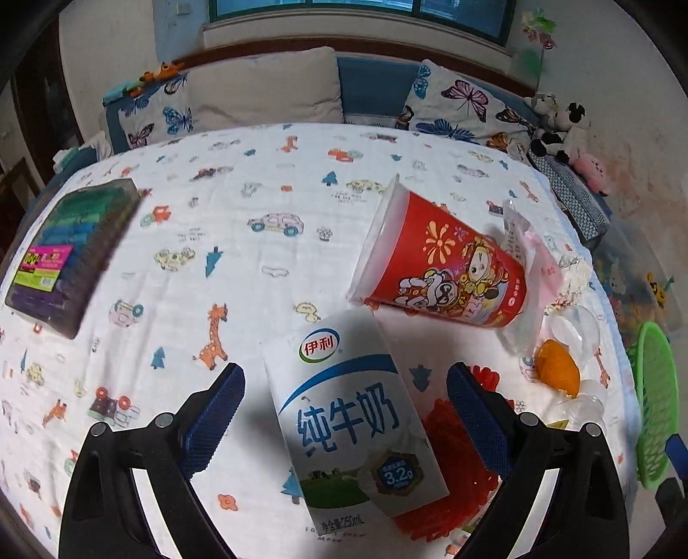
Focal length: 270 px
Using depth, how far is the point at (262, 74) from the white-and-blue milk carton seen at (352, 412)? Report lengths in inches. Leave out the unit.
40.9

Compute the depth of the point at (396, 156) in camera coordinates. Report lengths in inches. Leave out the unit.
12.7

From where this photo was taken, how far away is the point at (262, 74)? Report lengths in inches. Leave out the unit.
26.3

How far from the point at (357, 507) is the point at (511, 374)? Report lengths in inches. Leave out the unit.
6.0

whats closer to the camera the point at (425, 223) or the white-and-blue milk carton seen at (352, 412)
white-and-blue milk carton seen at (352, 412)

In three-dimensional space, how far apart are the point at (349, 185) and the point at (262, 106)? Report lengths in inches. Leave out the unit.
30.7

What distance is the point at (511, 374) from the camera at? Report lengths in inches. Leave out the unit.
6.7

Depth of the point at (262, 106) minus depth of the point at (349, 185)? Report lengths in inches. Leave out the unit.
18.4

